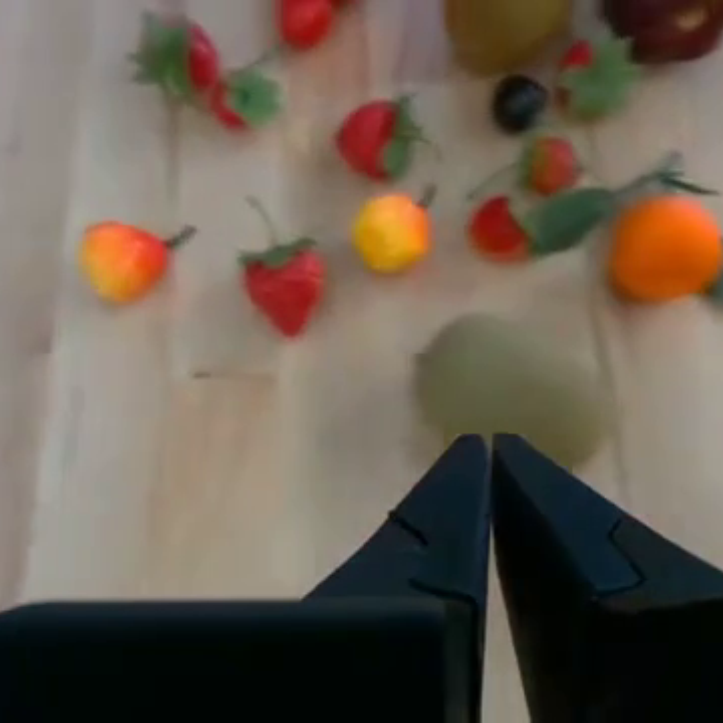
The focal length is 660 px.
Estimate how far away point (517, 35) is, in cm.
28.4
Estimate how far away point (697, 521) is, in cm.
24.9
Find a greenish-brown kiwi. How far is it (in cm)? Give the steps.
Position in the image: (517, 392)
Opposite edges: (415, 364), (606, 410)
Apparent span = sqrt((606 - 415)^2 + (410 - 364)^2) = 196 px
True span ≈ 6.8 cm
Depth = focal length * true span / apparent span = 660 * 6.8 / 196 = 22.9 cm
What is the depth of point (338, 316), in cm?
27.0
